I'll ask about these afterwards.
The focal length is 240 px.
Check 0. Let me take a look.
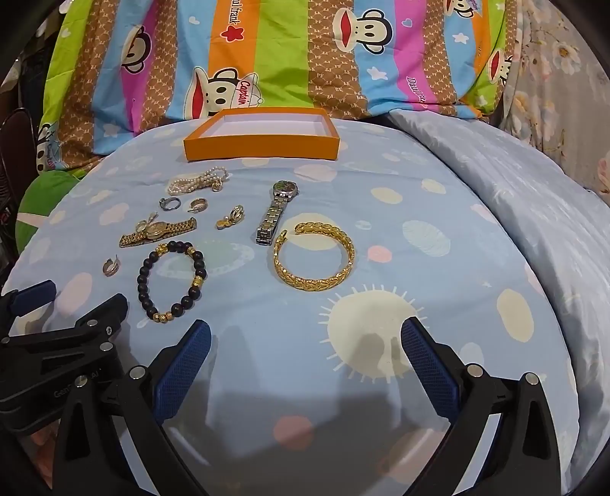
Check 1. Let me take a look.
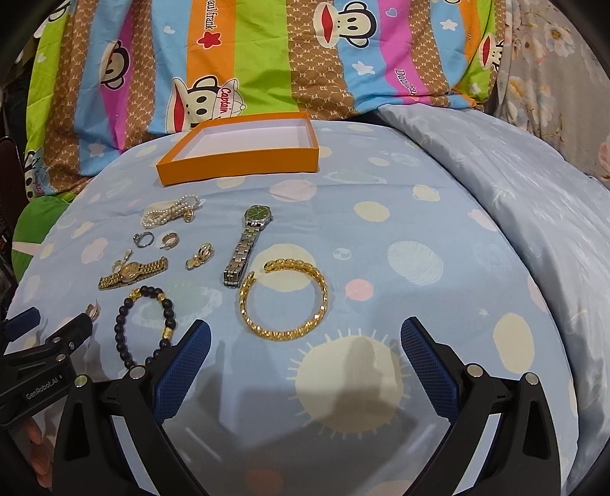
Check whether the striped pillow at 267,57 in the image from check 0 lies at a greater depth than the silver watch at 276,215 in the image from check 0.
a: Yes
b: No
a
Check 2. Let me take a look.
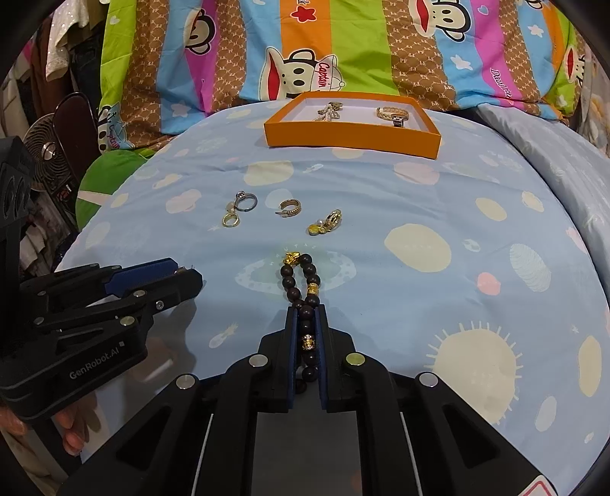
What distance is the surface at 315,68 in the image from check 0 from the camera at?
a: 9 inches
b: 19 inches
b
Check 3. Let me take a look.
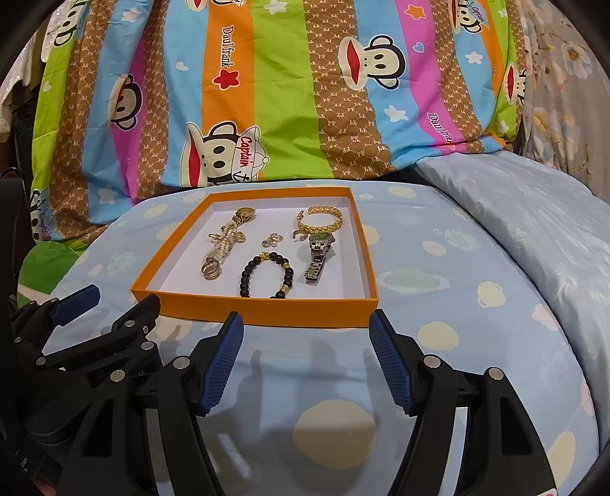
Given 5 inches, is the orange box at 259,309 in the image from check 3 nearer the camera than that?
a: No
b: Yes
a
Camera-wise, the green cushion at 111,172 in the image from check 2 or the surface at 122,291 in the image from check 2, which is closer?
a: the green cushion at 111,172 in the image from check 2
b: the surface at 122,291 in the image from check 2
b
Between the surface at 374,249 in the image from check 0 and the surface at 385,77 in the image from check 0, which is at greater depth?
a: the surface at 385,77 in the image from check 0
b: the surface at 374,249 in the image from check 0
a
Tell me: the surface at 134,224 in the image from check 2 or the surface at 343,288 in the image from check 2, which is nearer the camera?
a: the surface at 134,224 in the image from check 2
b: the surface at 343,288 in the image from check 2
b
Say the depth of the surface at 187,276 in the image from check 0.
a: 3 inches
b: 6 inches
b
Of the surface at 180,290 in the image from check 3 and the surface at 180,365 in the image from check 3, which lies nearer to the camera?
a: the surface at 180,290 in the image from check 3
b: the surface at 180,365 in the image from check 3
b
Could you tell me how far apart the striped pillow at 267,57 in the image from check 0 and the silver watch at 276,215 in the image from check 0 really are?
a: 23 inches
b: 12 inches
a
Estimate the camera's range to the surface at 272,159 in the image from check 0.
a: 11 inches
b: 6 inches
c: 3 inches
a
